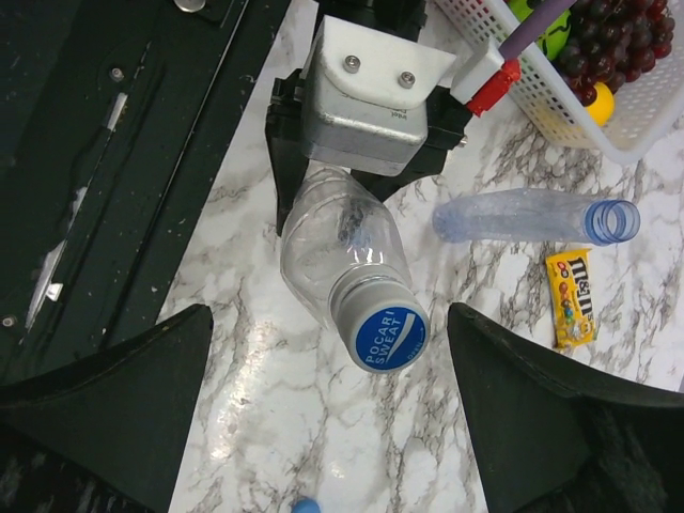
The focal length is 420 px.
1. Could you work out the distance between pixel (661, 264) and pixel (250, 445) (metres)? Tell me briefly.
Looks like 0.598 m.
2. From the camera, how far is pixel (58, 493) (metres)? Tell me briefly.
0.071 m.
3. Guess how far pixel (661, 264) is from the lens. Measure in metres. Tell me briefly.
Close to 0.589 m.
